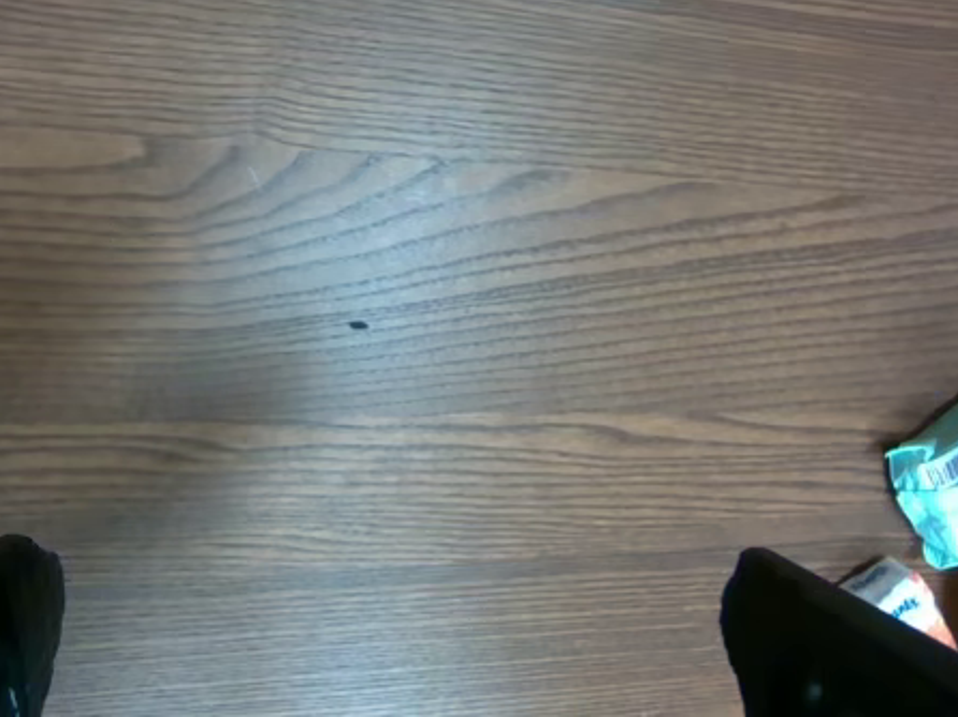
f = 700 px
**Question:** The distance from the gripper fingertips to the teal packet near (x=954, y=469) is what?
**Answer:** ~42.0 cm.

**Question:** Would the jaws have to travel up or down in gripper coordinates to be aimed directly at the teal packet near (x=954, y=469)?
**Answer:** Down.

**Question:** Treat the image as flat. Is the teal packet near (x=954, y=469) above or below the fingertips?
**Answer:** Above.

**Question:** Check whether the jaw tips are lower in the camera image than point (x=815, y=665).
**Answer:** No.

